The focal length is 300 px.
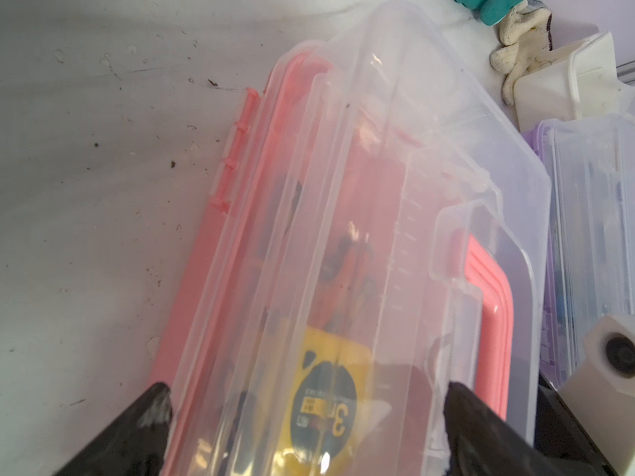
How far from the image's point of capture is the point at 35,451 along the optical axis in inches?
5.29

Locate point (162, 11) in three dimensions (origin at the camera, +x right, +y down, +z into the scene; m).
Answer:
(-0.088, -0.120, 0.167)

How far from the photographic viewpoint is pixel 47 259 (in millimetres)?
137

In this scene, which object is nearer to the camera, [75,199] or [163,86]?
[75,199]

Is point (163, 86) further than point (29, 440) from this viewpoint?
Yes

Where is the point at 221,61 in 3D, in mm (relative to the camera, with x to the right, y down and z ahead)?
(-60, -103, 186)

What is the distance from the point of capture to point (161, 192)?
0.165 meters

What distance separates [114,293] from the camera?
0.499 ft

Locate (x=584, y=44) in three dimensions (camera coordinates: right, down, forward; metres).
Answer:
(0.374, -0.255, 0.422)

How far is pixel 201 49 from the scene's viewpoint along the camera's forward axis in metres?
0.179

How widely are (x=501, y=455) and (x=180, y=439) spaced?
0.118m

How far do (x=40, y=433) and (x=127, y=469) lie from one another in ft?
0.337

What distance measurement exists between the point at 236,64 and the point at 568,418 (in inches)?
12.16

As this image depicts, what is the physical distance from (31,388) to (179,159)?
0.395 feet

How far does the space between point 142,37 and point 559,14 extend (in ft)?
2.114

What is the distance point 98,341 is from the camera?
14.8 cm

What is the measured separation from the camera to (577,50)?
40.0cm

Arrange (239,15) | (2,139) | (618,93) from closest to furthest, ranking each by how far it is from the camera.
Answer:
1. (2,139)
2. (239,15)
3. (618,93)

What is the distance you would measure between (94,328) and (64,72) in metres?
0.116

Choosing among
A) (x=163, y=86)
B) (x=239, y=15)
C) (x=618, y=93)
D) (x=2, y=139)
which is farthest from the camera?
(x=618, y=93)

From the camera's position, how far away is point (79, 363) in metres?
0.144

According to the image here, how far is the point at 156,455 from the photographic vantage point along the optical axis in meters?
0.086

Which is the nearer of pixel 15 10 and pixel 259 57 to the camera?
pixel 15 10
